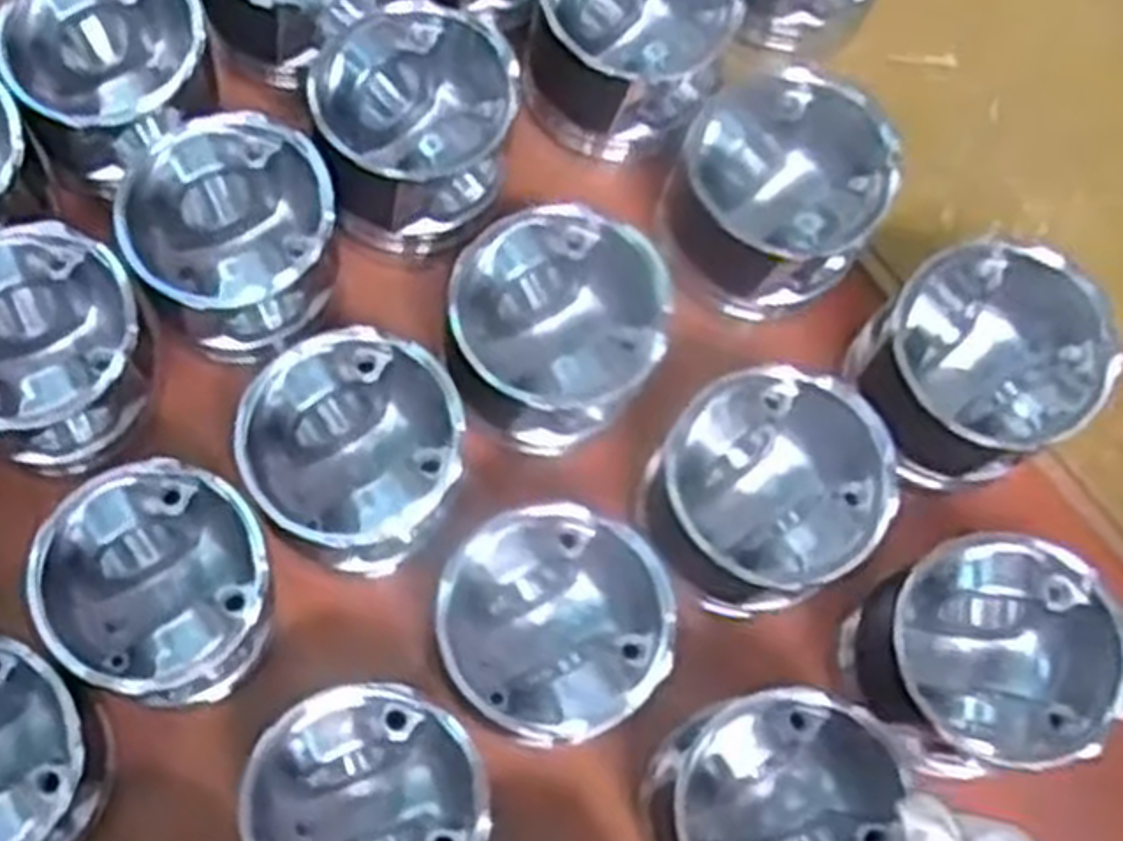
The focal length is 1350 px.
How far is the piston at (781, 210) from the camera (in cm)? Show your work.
Edge pixels: (776, 68), (776, 318)
True size: about 11.8 cm
Size in the image = 318 - 68 = 250 px
Depth = focal length * true size / size in the image = 1350 * 11.8 / 250 = 63.7 cm
